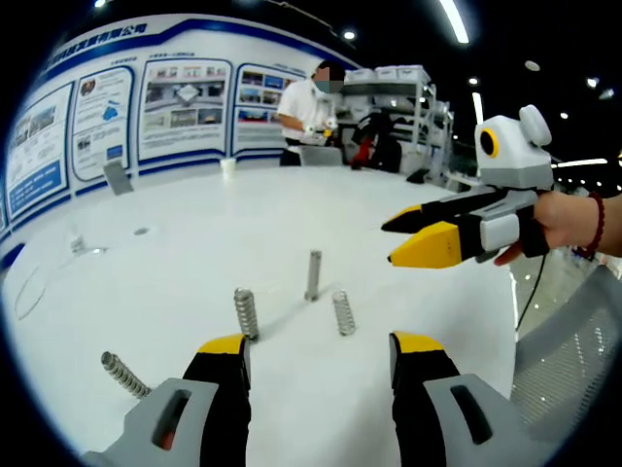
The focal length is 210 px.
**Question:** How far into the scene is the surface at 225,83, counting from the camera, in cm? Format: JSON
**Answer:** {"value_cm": 154.5}

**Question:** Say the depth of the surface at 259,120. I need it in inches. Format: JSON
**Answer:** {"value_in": 80.5}

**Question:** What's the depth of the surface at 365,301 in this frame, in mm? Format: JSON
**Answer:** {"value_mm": 227}

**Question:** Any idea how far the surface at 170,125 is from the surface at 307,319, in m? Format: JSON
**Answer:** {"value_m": 2.153}

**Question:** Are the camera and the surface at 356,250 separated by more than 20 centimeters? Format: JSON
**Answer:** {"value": true}

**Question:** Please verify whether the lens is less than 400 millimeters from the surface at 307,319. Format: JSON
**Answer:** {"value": true}

